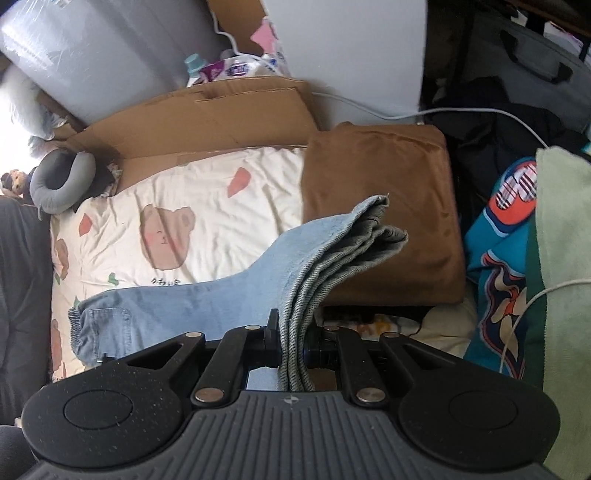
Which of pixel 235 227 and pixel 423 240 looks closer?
pixel 423 240

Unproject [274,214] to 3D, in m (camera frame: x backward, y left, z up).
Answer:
(-0.580, 0.045, 0.077)

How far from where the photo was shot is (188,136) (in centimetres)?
64.7

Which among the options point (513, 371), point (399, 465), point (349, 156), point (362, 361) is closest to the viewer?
point (399, 465)

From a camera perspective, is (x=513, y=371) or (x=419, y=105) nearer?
(x=513, y=371)

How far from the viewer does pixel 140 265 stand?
64.4cm

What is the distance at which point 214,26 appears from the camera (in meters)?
0.59

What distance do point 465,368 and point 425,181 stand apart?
433 millimetres

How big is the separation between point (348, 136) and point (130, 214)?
634 mm

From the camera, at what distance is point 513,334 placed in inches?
9.27

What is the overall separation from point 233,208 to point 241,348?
0.56m

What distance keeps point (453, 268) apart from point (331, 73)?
39.5 centimetres

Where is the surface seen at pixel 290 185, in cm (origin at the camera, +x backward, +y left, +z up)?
(-58.7, 1.2, 14.3)

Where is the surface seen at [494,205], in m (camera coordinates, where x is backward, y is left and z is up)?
(-0.296, -0.268, 0.062)

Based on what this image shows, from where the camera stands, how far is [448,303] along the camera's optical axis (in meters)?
0.40

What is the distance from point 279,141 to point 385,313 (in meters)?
0.44

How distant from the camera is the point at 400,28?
291 mm

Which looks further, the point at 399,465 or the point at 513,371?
the point at 513,371

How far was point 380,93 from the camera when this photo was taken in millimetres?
439

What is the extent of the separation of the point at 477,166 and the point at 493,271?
0.23 m

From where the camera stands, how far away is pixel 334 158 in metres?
0.47

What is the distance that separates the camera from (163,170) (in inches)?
29.11

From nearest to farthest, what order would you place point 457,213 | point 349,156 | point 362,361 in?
point 362,361 → point 457,213 → point 349,156
